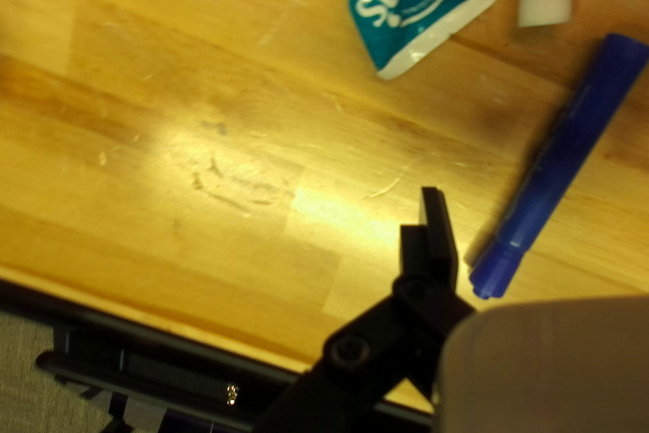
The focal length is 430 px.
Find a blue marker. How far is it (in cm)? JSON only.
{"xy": [623, 56], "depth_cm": 15.5}
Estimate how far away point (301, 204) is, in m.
0.198
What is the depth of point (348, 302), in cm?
21.7
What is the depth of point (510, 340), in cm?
7.1
